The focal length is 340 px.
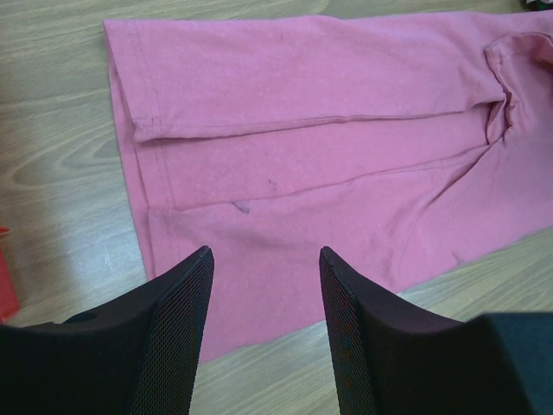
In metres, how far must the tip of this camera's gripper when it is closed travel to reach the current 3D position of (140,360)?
0.082

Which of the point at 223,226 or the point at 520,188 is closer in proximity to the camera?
the point at 223,226

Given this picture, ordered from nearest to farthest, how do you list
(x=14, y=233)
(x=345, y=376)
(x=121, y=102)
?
1. (x=345, y=376)
2. (x=14, y=233)
3. (x=121, y=102)

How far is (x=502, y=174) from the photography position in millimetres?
358

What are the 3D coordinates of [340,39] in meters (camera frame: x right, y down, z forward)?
(0.060, -0.166, 0.324)

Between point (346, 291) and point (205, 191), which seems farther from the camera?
point (205, 191)

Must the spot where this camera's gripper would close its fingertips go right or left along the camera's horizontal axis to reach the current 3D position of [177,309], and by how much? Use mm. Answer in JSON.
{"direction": "left", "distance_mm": 22}

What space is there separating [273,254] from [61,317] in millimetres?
163

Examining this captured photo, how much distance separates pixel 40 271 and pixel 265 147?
196 mm

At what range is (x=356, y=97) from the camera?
32.3cm

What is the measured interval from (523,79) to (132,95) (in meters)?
0.412

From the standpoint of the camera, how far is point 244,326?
10.63 inches

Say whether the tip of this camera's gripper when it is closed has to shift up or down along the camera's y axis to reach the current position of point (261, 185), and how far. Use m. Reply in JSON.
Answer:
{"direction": "up", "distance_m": 0.041}

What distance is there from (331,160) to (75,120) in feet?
0.701

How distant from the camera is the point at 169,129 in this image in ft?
0.862

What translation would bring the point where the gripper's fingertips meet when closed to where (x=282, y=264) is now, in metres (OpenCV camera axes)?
(0.009, 0.026, 0.136)

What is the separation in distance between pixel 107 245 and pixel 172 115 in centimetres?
11.2

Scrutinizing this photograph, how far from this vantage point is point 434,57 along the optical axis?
0.356 m

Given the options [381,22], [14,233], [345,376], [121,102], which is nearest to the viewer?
[345,376]

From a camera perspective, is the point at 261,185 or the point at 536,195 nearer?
the point at 261,185

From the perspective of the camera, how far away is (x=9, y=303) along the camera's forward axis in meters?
0.226

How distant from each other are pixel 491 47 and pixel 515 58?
0.037 meters

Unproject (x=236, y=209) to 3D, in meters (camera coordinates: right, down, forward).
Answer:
(-0.034, -0.002, 0.271)

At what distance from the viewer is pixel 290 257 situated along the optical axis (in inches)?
11.31

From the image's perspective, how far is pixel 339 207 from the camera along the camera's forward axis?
0.995 feet

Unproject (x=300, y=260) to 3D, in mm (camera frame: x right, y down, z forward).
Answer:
(18, 42, 290)

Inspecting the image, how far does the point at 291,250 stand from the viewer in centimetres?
28.7
